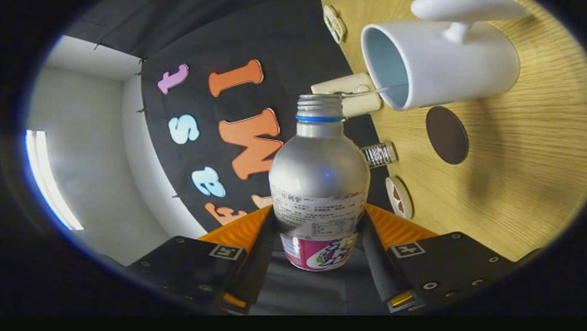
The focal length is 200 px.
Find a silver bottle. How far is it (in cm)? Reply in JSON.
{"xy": [318, 173], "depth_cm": 9.9}
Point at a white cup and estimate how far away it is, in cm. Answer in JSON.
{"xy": [454, 65], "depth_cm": 8.6}
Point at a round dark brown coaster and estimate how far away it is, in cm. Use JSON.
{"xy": [445, 129], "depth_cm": 21.8}
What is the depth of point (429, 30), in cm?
8.7
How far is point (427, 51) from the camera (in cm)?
8.8
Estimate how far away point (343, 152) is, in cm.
10.8
